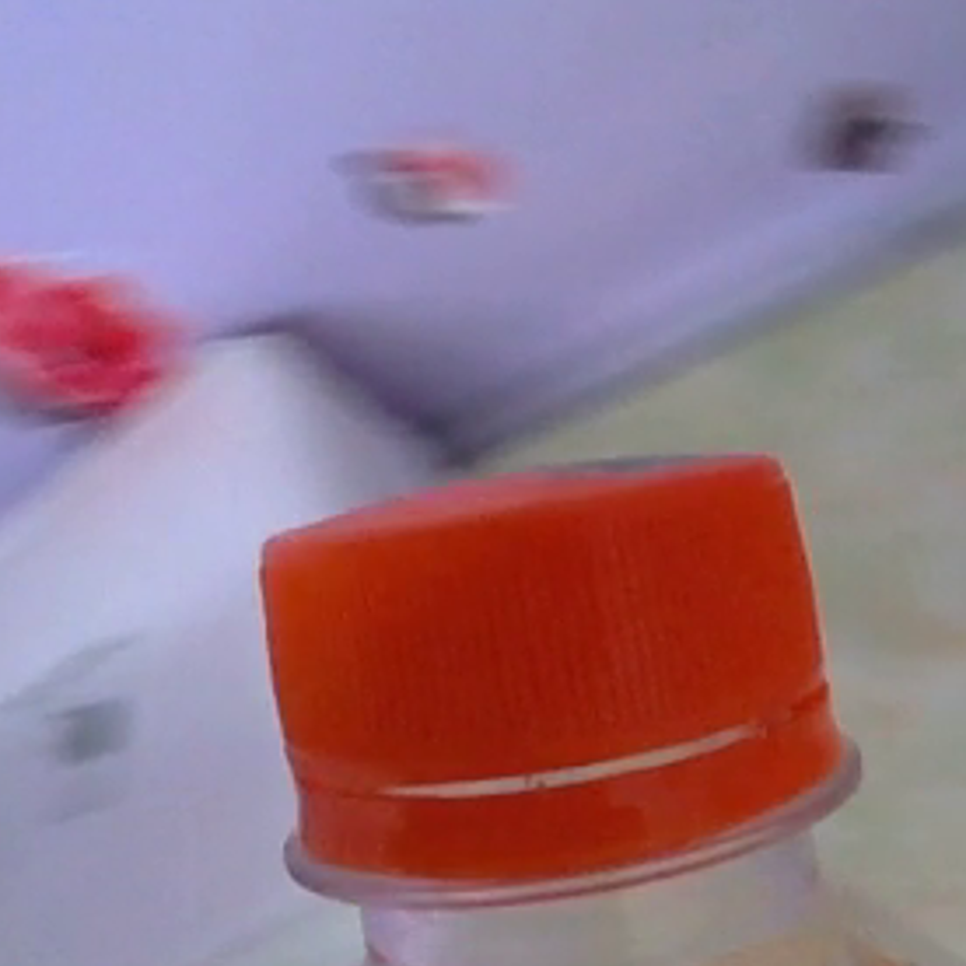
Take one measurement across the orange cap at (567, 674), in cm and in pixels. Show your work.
True size: about 3.0 cm
Edge pixels: (281, 718), (820, 637)
Apparent size = sqrt((820 - 281)^2 + (718 - 637)^2) = 545 px
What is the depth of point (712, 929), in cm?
7.3
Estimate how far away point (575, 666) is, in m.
0.068
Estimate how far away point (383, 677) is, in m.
0.070
